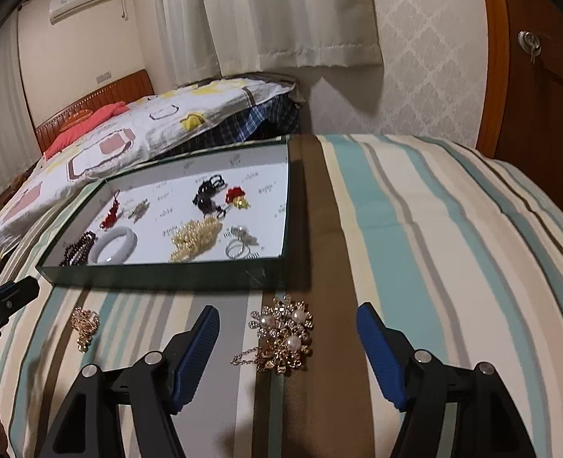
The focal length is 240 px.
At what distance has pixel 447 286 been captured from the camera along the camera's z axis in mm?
150

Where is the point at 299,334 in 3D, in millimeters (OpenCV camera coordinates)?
(11, 64, 137)

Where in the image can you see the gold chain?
[85, 327]

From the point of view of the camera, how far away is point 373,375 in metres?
0.11

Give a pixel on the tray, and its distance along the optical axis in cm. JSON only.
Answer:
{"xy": [155, 272], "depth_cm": 16.5}

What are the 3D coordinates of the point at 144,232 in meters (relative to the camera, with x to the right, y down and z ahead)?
(-0.163, 0.001, 0.254)

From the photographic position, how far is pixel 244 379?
0.12 metres

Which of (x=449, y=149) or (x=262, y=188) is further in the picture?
(x=449, y=149)

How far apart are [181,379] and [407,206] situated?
0.801ft

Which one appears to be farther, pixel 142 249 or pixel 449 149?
pixel 449 149

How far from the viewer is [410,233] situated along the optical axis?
0.20 meters

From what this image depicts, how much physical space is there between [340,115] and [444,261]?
32.79 inches

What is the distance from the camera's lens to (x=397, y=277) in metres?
0.17

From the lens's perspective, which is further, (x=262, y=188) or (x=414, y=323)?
(x=262, y=188)

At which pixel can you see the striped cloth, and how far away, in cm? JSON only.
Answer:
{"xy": [431, 234], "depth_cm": 19.4}

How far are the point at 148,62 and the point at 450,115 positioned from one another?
110.97 inches

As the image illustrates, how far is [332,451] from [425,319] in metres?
0.10

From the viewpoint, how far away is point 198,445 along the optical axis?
9.1cm

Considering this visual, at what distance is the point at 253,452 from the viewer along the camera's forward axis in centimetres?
8.8

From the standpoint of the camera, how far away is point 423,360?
0.06 meters

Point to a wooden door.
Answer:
(557, 96)
